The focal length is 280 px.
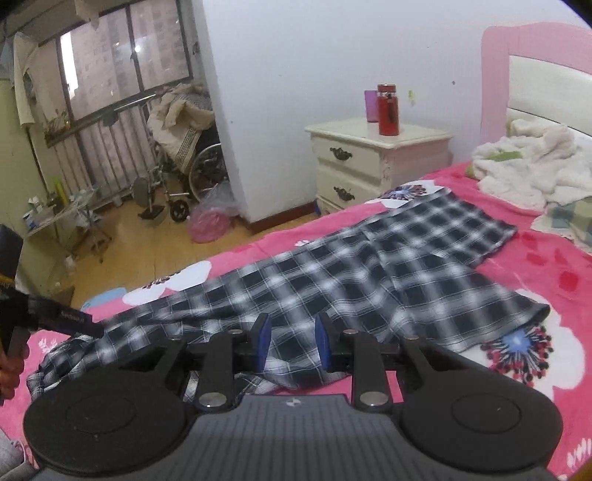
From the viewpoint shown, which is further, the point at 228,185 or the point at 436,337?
the point at 228,185

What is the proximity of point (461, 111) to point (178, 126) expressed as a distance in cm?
142.5

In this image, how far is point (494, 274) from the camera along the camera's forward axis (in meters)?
0.37

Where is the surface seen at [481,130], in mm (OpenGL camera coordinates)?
(699, 467, -781)

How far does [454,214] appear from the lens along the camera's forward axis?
517mm

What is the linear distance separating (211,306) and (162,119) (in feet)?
4.42

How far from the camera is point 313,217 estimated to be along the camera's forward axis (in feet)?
5.15

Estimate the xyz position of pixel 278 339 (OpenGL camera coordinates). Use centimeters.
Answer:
(-2.1, -10.1, -31.7)

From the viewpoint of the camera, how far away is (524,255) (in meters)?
0.39

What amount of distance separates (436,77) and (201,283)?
47.56 inches

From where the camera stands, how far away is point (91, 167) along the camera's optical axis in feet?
7.06

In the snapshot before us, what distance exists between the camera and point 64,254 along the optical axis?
1.56 m

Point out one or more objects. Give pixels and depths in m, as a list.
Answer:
- plaid garment (352,270): 0.415 m
- red bottle (387,109): 0.817 m
- cream nightstand (355,163): 1.015 m

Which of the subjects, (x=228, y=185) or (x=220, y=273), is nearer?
(x=220, y=273)

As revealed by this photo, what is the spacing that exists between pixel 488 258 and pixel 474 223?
0.365 feet

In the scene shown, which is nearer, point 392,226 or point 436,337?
point 436,337

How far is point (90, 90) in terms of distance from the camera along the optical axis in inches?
70.02

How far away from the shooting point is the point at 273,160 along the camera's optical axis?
4.499ft
